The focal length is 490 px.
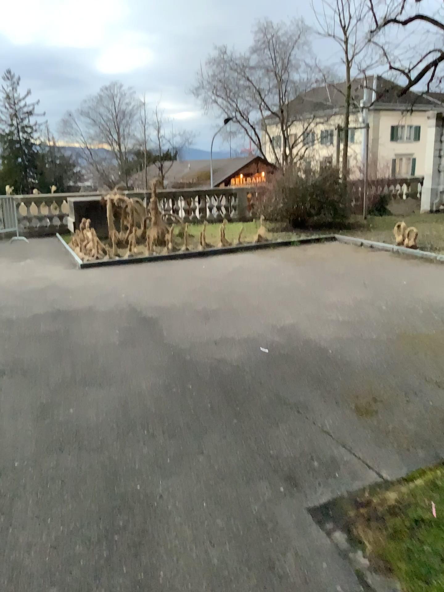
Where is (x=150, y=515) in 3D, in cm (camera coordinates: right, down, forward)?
(-31, 100, 217)

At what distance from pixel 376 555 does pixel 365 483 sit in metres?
0.47

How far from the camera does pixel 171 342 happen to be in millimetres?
4418

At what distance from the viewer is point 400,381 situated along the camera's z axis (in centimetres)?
344

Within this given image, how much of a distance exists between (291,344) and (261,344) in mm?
260

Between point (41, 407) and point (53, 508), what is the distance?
1.09 metres

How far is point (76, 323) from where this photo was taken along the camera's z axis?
4992 millimetres

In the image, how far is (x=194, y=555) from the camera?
1940 mm

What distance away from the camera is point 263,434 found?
2.82m

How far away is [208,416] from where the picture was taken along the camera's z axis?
3.05 m

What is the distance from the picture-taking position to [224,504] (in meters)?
2.24

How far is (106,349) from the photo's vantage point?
14.0 feet

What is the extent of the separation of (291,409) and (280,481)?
2.42 feet

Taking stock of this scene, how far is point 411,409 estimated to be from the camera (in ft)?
10.0

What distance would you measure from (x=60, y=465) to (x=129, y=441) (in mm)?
388

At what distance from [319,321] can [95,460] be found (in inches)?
113

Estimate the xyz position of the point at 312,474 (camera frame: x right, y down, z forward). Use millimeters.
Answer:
(455, 922, 2457)

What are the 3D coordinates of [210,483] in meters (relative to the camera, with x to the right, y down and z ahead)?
(-0.05, 0.94, 2.39)
